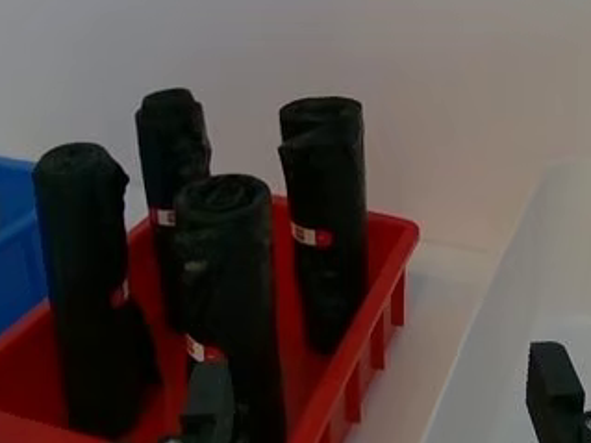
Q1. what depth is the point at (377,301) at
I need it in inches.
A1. 16.0 in.

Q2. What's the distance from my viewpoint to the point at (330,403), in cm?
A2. 33.9 cm.

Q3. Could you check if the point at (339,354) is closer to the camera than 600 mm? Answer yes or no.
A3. Yes.

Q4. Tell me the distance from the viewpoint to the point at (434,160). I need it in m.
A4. 0.553 m.

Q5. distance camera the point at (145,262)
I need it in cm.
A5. 48.2 cm.

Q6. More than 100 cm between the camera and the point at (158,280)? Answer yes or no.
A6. No.

